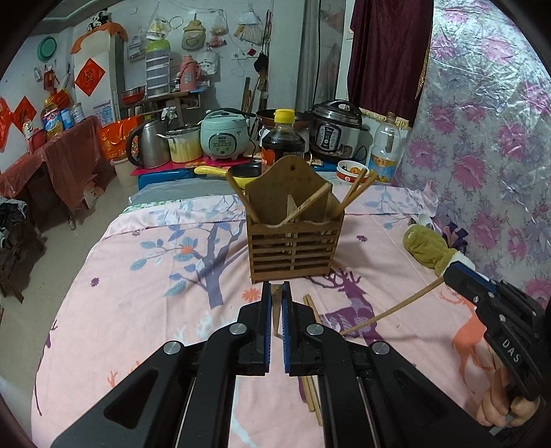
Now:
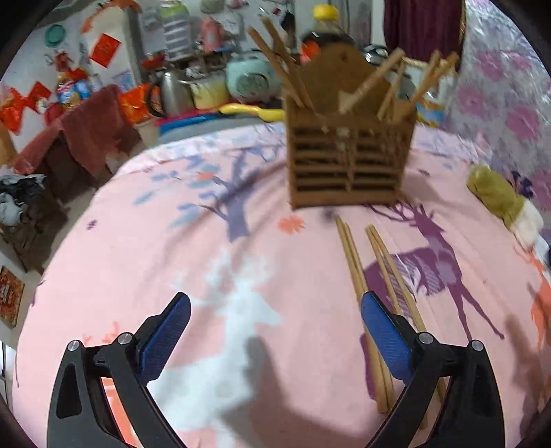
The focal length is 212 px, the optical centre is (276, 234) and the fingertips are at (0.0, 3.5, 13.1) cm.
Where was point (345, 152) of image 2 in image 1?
[288, 247]
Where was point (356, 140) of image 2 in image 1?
[296, 239]
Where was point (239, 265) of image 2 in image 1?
[218, 324]
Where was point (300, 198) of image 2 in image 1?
[257, 276]
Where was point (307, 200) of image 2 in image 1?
[262, 277]
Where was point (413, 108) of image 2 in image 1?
[341, 210]
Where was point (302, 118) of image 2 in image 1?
[257, 229]
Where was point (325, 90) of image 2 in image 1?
[276, 196]
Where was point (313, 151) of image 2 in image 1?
[265, 248]
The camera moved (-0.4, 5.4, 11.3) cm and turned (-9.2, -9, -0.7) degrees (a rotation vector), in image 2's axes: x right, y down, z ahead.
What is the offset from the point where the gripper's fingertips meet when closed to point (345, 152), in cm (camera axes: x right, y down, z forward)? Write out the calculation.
In image 1: (288, 247)
Lens distortion: too large to triangulate
Estimated depth ≈ 20.3 cm
Right of the camera ≈ 7.2 cm
Down from the camera ≈ -8.7 cm
From the fingertips = (right, down, depth) - fingertips = (7.2, -8.7, 20.3) - (0.0, 3.5, 13.1) = (7.2, -12.2, 7.2) cm
If I closed now, would that point be between the fingertips? no
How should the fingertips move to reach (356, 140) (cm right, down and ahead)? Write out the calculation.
In image 1: (296, 239)
Lens distortion: too large to triangulate
Estimated depth ≈ 19.3 cm
Right of the camera ≈ 8.3 cm
Down from the camera ≈ -9.8 cm
From the fingertips = (right, down, depth) - fingertips = (8.3, -9.8, 19.3) - (0.0, 3.5, 13.1) = (8.3, -13.3, 6.2) cm
If I closed now, would that point be between the fingertips? no
